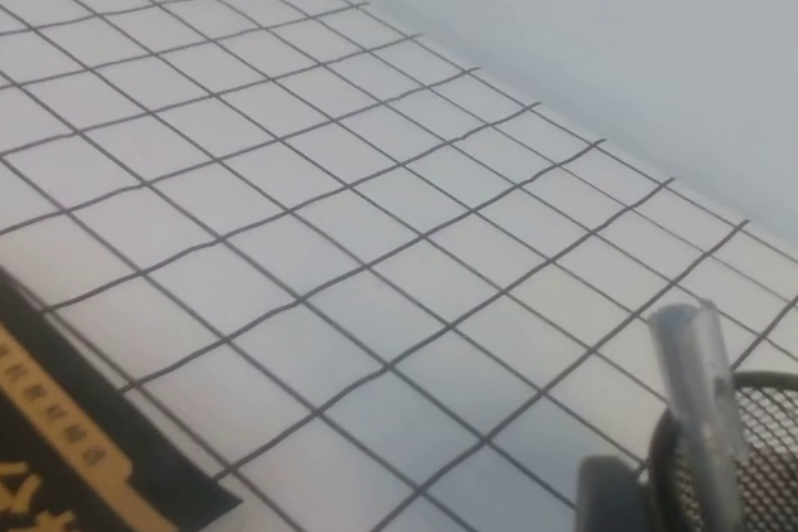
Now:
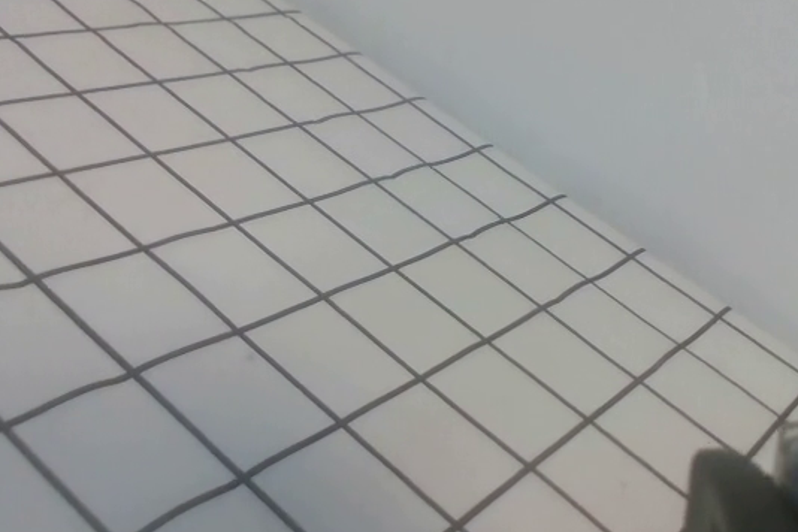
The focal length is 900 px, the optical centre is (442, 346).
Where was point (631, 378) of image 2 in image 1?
[667, 282]
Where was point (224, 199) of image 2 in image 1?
[338, 169]
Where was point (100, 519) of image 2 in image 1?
[303, 393]
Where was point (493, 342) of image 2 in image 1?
[556, 262]
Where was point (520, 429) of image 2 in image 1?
[582, 323]
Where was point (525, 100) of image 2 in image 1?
[566, 63]
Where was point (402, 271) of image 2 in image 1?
[480, 212]
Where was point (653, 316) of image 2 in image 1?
[684, 232]
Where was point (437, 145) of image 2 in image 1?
[495, 108]
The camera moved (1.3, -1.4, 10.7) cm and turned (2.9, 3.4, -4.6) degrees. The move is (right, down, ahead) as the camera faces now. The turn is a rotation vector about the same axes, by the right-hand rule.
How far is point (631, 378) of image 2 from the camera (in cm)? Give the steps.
Same point in image 1: (667, 282)
Lens distortion: small
With the camera's turn undone = (667, 282) rotated by (-2.9, -3.4, 4.6) degrees = (613, 344)
Disparity in y = 344 - 378 = -34 px
Pixels from centre = 344 - 346 = -2 px
Depth = (focal length * move down - pixels from centre * move ahead) / disparity = (900 * (-1.4) - (-2) * 10.7) / (-34) = (-1260 - (-21.4)) / (-34) = -1238.6 / (-34) = 36.4 cm
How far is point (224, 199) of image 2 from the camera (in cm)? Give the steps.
Same point in image 1: (338, 169)
Lens distortion: small
With the camera's turn undone = (338, 169) rotated by (-2.9, -3.4, 4.6) degrees = (297, 205)
Disparity in x = 297 - 224 = 73 px
Pixels from centre = 297 - 442 = -145 px
Depth = (focal length * move right - pixels from centre * move ahead) / disparity = (900 * 1.3 - (-145) * 10.7) / 73 = (1170 - (-1551.5)) / 73 = 2721.5 / 73 = 37.3 cm
